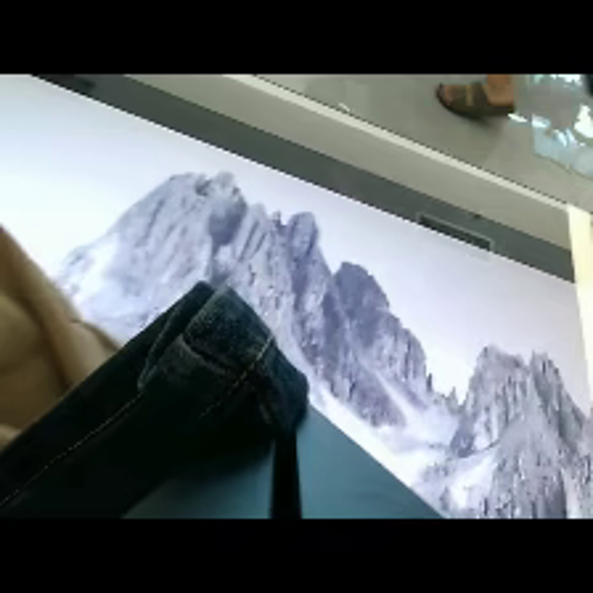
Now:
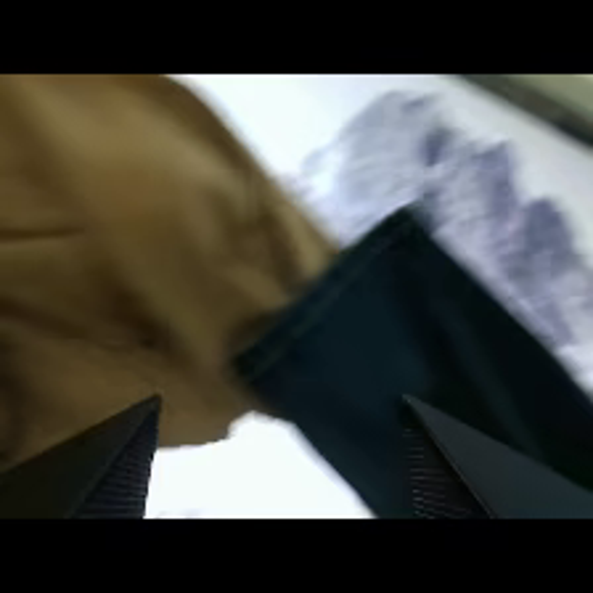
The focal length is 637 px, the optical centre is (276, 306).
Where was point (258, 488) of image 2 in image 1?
out of view
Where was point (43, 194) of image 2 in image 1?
out of view
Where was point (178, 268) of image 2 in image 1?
out of view
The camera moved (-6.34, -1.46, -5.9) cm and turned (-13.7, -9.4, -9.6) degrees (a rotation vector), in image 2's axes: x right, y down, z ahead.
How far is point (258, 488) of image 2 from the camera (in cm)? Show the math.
In image 1: out of view, so can't triangulate
Estimated depth ≈ 42.1 cm
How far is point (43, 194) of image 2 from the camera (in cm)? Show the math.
In image 1: out of view, so can't triangulate
Estimated depth ≈ 39.7 cm
